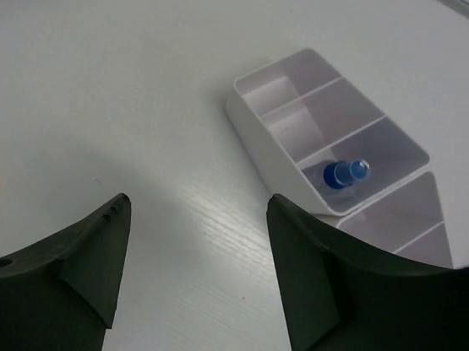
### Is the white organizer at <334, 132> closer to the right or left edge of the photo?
Right.

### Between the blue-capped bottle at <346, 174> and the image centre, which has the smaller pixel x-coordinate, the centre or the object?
The centre.

